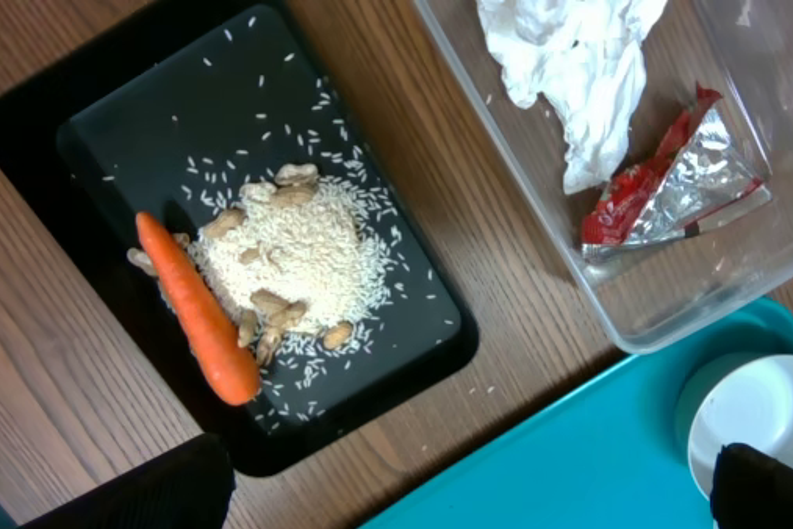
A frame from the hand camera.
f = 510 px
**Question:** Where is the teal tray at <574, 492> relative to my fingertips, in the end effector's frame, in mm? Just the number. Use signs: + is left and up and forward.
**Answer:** (-77, -244, 209)

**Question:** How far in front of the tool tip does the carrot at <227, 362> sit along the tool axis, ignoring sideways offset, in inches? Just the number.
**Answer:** 7.8

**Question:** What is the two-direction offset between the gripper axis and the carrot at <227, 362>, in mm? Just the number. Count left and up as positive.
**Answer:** (158, -116)

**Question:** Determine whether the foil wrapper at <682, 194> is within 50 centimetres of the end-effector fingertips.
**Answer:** yes

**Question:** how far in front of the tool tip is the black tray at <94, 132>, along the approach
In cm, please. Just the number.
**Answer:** 25.4

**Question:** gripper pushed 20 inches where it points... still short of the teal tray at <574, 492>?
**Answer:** no

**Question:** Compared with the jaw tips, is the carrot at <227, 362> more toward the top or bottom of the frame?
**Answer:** top

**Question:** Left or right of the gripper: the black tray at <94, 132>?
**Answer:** left

